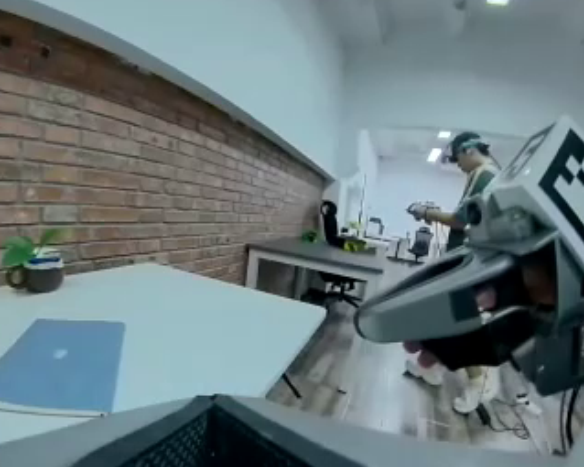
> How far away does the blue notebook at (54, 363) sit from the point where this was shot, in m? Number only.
0.232
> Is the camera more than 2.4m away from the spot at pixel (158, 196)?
Nope
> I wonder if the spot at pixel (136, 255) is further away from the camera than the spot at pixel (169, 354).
Yep
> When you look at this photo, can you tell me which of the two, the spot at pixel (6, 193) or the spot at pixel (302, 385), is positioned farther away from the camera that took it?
spot at pixel (302, 385)
